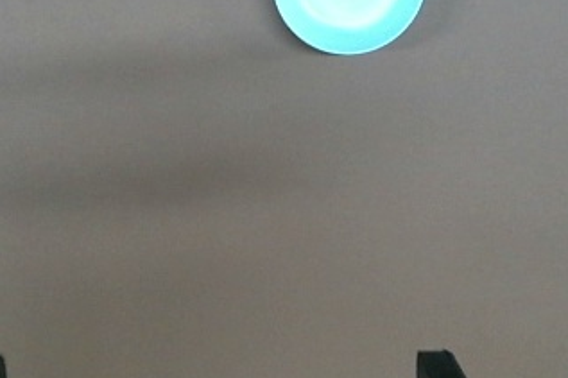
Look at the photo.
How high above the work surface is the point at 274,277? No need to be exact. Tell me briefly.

It's 0.00 meters up.

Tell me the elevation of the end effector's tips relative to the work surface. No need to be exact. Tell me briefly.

I'd estimate 0.45 meters.

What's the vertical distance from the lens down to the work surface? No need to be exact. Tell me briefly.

The camera is at 0.59 meters.

